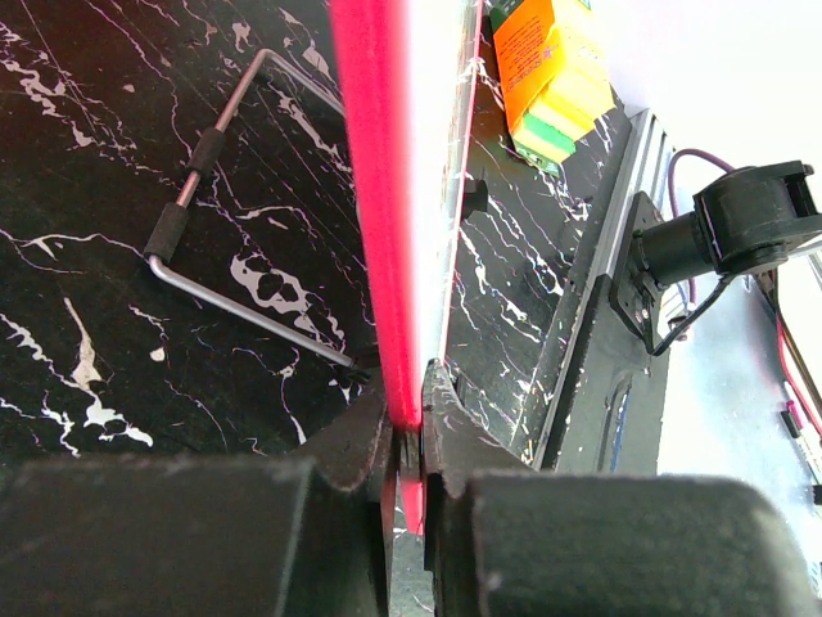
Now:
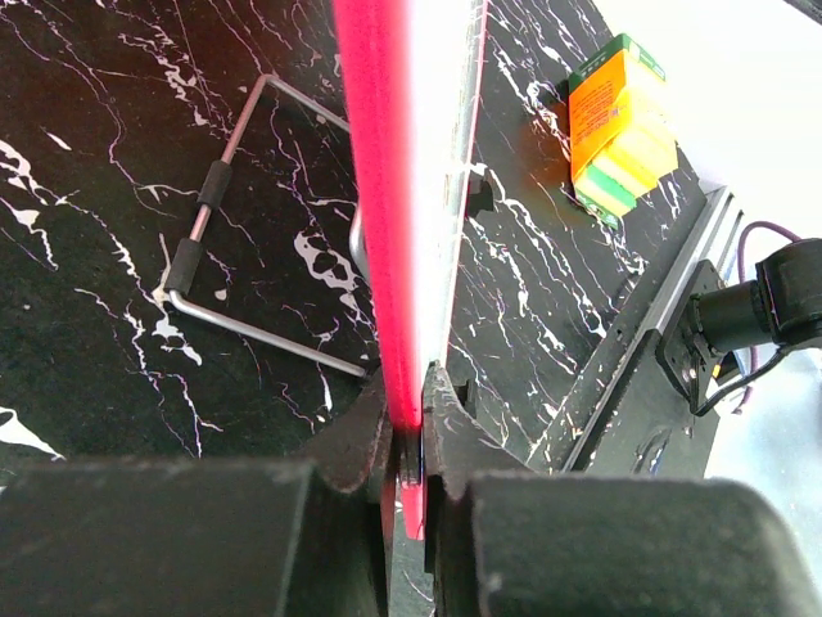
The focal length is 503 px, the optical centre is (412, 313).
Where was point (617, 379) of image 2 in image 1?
[577, 333]
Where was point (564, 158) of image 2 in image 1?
[498, 108]
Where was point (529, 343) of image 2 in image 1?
[494, 321]
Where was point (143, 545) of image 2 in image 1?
on the gripper
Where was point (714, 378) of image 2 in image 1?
[661, 311]
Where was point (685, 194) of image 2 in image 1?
[613, 124]
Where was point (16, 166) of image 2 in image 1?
out of view
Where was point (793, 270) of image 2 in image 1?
[733, 202]
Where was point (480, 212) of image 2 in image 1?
hidden
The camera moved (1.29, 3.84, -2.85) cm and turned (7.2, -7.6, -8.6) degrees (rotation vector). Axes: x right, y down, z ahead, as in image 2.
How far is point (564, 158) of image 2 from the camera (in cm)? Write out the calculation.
In image 1: (498, 108)
Lens distortion: small
Without the rotation = (498, 108) rotated by (-7.2, 7.6, 8.6) degrees = (589, 192)
Disparity in y = 192 − 158 = 34 px
Pixels from centre = 192 − 313 = -121 px
Depth = (focal length × move down − pixels from centre × move ahead) / disparity = (503 × 3.84 − (-121) × (-2.85)) / 34 = (1931.52 − 344.85) / 34 = 1586.67 / 34 = 46.7 cm
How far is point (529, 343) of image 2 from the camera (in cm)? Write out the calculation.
In image 1: (494, 321)
Lens distortion: small
Without the rotation = (494, 321) rotated by (-7.2, 7.6, 8.6) degrees = (559, 404)
Disparity in y = 404 − 343 = 61 px
Pixels from centre = 404 − 313 = 91 px
Depth = (focal length × move down − pixels from centre × move ahead) / disparity = (503 × 3.84 − 91 × (-2.85)) / 61 = (1931.52 − (-259.35)) / 61 = 2190.87 / 61 = 35.9 cm
